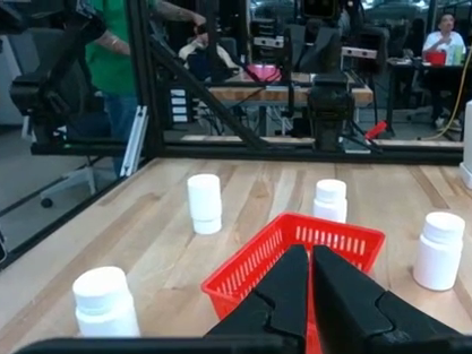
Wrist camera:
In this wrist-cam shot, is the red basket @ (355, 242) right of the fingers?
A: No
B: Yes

B: Yes

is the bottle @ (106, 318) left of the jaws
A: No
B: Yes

B: Yes

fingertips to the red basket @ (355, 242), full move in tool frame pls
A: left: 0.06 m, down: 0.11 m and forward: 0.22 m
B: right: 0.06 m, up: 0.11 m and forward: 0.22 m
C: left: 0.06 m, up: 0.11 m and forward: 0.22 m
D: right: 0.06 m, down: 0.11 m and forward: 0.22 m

D: right: 0.06 m, down: 0.11 m and forward: 0.22 m

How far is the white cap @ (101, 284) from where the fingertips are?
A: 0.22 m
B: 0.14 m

A: 0.22 m

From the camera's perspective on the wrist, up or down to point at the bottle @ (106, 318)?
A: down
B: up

A: down

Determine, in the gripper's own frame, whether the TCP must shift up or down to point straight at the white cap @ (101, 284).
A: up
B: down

B: down

